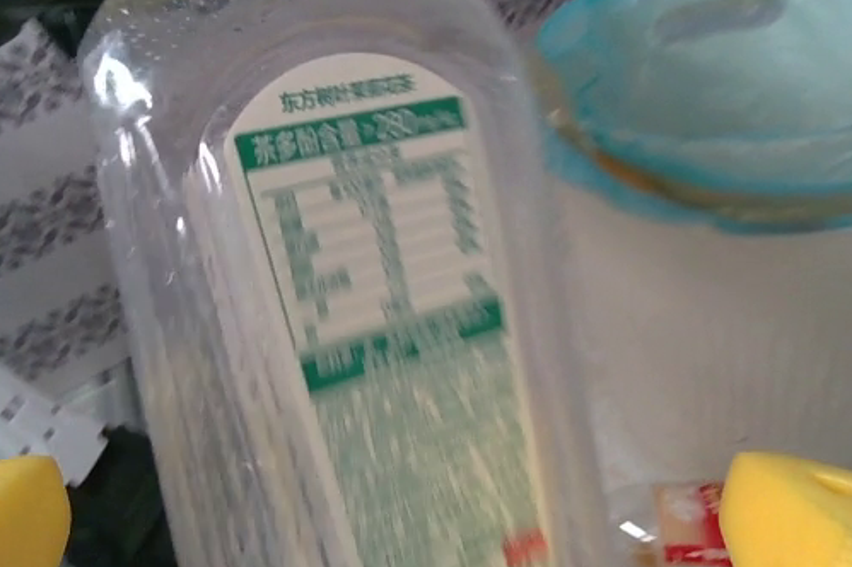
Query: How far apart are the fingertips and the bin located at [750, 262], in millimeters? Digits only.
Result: 300
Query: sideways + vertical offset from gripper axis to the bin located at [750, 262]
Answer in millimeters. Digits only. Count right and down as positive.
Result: 180, 85
